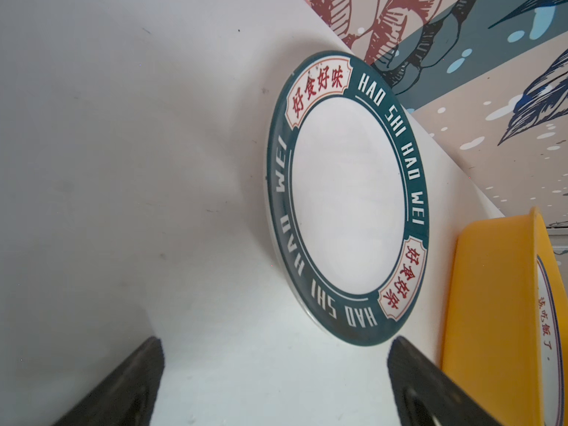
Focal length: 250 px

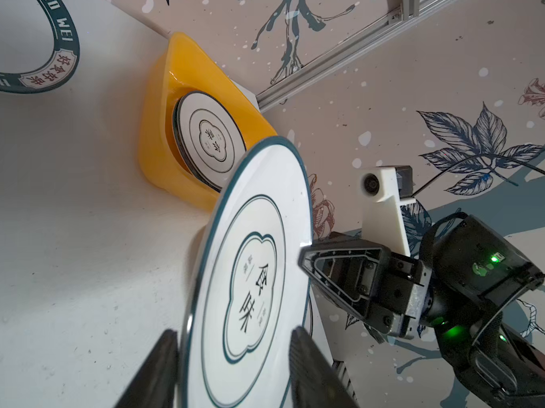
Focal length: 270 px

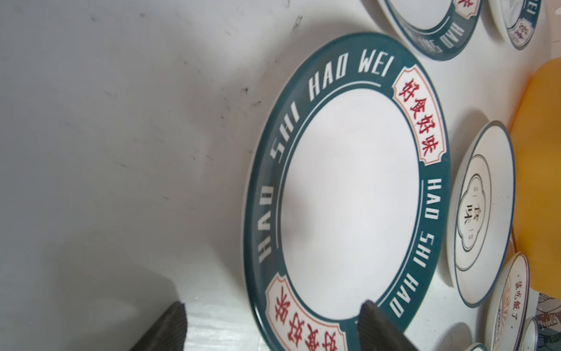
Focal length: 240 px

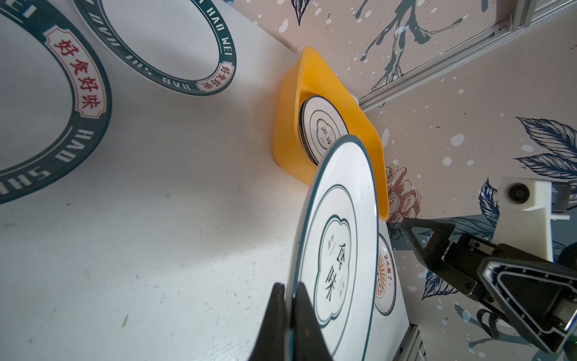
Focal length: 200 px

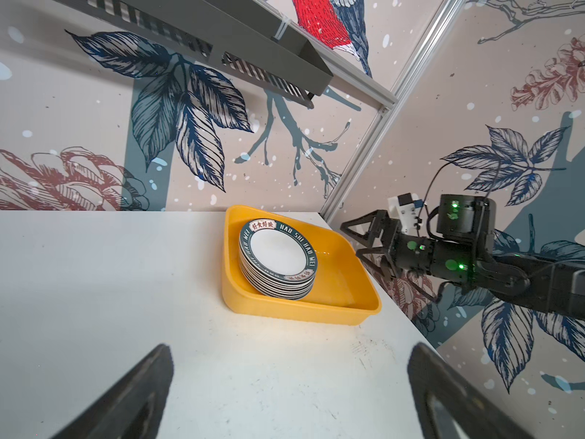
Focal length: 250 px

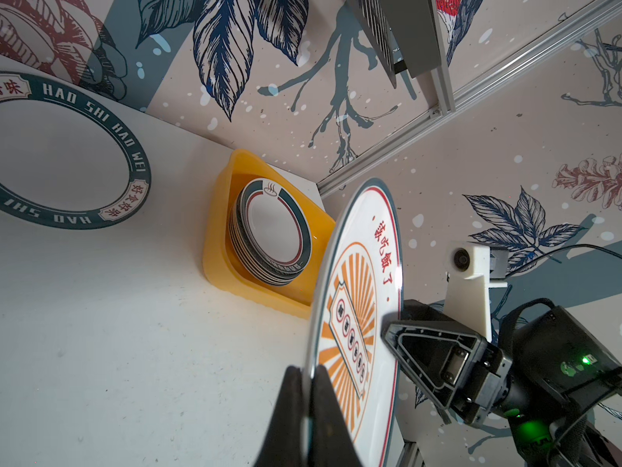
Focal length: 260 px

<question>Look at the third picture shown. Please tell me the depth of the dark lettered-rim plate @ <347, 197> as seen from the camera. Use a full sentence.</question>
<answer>The dark lettered-rim plate @ <347, 197> has a depth from the camera of 14.7 centimeters.</answer>
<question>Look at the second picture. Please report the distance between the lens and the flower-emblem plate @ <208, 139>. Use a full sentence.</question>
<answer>Seen from the camera, the flower-emblem plate @ <208, 139> lies at a depth of 46.2 centimeters.</answer>
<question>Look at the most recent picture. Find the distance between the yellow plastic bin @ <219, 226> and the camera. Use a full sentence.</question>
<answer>From the lens, the yellow plastic bin @ <219, 226> is about 36.0 centimeters away.</answer>
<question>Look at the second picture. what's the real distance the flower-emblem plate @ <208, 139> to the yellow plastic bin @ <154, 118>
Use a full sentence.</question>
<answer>Measured point to point, the flower-emblem plate @ <208, 139> and the yellow plastic bin @ <154, 118> are 16.1 centimeters apart.</answer>
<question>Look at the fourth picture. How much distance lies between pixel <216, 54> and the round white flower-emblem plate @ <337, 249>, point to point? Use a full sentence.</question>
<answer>The 3D distance between pixel <216, 54> and the round white flower-emblem plate @ <337, 249> comes to 29.9 centimeters.</answer>
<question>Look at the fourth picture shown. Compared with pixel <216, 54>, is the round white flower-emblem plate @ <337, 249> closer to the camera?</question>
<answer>yes</answer>
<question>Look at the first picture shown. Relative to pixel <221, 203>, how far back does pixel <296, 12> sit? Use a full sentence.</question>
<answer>With pixel <221, 203> set to zero depth, pixel <296, 12> sits at 4.9 centimeters.</answer>
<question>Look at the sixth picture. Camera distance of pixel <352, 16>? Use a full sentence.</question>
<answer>Seen from the camera, pixel <352, 16> lies at a depth of 41.8 centimeters.</answer>
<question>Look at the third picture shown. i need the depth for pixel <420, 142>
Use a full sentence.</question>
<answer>Pixel <420, 142> appears at a camera distance of 18.2 centimeters.</answer>
